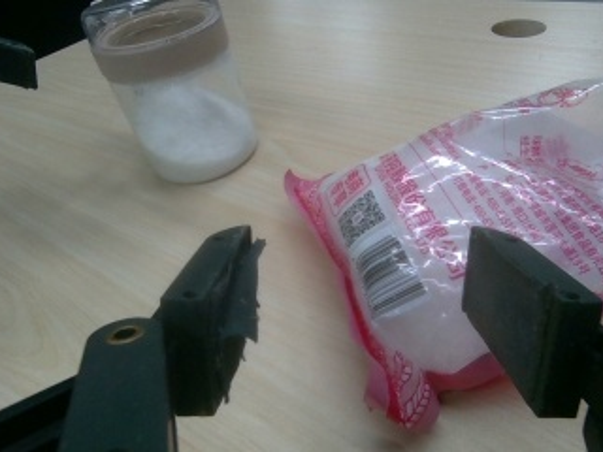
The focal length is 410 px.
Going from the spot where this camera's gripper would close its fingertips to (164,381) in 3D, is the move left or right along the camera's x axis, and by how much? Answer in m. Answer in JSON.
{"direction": "left", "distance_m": 0.033}

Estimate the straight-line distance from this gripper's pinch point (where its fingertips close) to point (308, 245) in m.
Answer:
0.118

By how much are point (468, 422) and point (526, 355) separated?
93 mm

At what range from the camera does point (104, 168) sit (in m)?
0.328

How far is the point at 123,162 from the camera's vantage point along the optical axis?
33.0 cm

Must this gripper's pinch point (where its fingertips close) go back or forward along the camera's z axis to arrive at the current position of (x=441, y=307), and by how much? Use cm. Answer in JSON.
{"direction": "forward", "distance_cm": 2.4}

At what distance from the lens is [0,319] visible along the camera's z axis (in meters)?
0.231

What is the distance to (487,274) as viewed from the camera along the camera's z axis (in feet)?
0.285

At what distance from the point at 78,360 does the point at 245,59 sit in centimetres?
34.6

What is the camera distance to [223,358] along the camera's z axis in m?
0.076

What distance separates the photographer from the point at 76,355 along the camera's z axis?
204 mm

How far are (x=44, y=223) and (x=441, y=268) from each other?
272 mm

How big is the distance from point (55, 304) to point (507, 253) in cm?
23.5

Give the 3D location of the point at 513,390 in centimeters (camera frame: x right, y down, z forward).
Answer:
(8.2, 6.4, 15.4)

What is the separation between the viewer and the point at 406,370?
136 millimetres

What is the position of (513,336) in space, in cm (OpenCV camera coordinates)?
(4.1, 2.1, 7.7)

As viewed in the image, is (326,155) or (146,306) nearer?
(146,306)

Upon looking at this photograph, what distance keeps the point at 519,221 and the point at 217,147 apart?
19.6 centimetres

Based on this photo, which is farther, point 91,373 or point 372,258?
point 372,258

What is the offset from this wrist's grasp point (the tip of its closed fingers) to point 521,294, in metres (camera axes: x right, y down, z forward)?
(0.027, 0.006, -0.037)

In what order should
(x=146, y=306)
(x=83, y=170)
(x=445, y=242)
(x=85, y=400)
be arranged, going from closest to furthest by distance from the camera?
(x=85, y=400), (x=445, y=242), (x=146, y=306), (x=83, y=170)

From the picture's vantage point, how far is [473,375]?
0.464 ft

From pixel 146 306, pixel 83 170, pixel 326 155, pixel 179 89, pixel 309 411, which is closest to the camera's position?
pixel 309 411

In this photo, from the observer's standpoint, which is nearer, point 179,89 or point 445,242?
point 445,242

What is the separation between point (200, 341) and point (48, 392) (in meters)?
0.023

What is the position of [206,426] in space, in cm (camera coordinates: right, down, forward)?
(-3.8, 8.1, 16.7)

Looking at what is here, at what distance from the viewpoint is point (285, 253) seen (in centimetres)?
22.8
